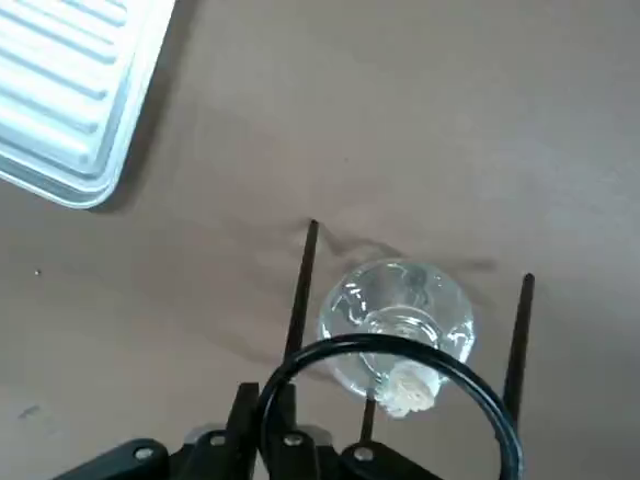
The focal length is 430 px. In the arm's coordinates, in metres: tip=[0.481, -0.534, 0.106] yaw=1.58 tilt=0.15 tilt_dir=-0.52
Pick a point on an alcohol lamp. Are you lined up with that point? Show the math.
Alcohol lamp: pixel (398, 323)
Going straight down, the gripper lands at: (293, 308)
Offset right in the picture ≈ 0.055 m
Offset up in the picture ≈ 0.010 m, after correcting for the viewing angle (in raw pixels, the point is below the landing spot)
Picture right, in the arm's axes = (cos(yaw), sin(yaw)) = (cos(1.58), sin(1.58)) = (-0.009, 1.000)
Picture up, in the arm's axes = (-sin(yaw), cos(yaw)) = (-1.000, -0.009)
Move = offset right * picture right + offset up * picture up = 0.055 * (-0.009, 1.000) + 0.010 * (-1.000, -0.009) = (-0.010, 0.055) m
Target = tip + move = (0.481, -0.534) + (-0.010, 0.055) = (0.471, -0.479) m
Distance to move = sqrt((-0.010)^2 + 0.055^2) = 0.056 m
Lined up (within 0.02 m)? 0.056 >= 0.02, so no
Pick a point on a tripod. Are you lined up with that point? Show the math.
Tripod: pixel (392, 377)
Going straight down, the gripper lands at: (293, 308)
Offset right in the picture ≈ 0.045 m
Offset up in the picture ≈ 0.012 m, after correcting for the viewing angle (in raw pixels, the point is below the landing spot)
Picture right, in the arm's axes = (cos(yaw), sin(yaw)) = (cos(1.58), sin(1.58)) = (-0.009, 1.000)
Picture up, in the arm's axes = (-sin(yaw), cos(yaw)) = (-1.000, -0.009)
Move = offset right * picture right + offset up * picture up = 0.045 * (-0.009, 1.000) + 0.012 * (-1.000, -0.009) = (-0.012, 0.045) m
Target = tip + move = (0.481, -0.534) + (-0.012, 0.045) = (0.469, -0.489) m
Distance to move = sqrt((-0.012)^2 + 0.045^2) = 0.047 m
Lined up (within 0.02 m)? 0.047 >= 0.02, so no
